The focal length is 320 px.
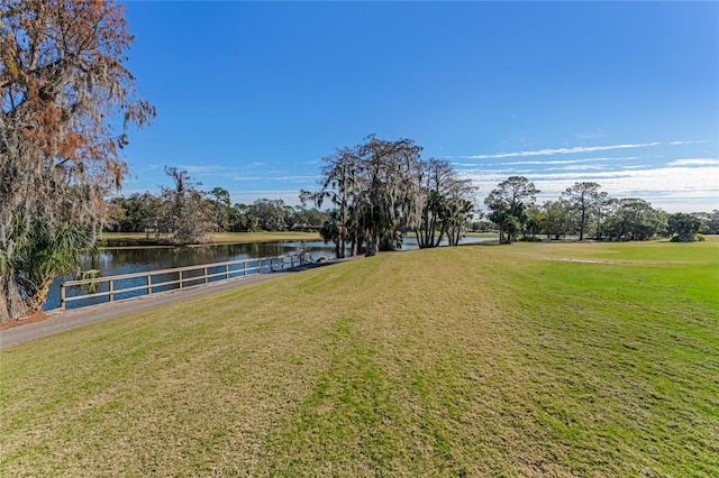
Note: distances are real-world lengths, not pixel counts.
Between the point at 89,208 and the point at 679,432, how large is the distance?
1267 cm

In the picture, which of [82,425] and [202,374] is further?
[202,374]

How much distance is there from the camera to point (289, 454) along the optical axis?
2973 millimetres

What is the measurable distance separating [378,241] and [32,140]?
21.6 metres

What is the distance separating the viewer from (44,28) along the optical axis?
7891mm

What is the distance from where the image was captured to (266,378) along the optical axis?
436 cm

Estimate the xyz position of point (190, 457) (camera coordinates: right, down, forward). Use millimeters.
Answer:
(-1577, 2037, 2963)

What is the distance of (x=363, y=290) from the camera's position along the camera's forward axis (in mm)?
9891

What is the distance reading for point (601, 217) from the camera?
57.4 m

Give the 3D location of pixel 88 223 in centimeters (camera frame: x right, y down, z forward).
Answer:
(-800, -45, 938)

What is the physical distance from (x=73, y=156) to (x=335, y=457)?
9939mm

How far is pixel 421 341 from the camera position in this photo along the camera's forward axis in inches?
215

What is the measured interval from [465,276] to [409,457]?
8.65 metres

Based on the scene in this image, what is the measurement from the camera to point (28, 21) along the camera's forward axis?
745 centimetres

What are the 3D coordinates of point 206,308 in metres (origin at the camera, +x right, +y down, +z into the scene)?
(-4.12, 1.86, 8.55)

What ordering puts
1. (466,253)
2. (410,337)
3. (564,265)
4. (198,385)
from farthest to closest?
(466,253) > (564,265) > (410,337) > (198,385)

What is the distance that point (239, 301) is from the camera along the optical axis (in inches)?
360

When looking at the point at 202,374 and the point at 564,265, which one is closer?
the point at 202,374

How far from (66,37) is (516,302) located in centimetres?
1314

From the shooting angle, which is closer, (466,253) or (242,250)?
(466,253)

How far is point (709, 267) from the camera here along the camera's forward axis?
1036 cm

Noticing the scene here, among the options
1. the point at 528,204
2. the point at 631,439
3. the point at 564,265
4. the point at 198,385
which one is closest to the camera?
the point at 631,439

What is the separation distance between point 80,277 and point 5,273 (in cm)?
256
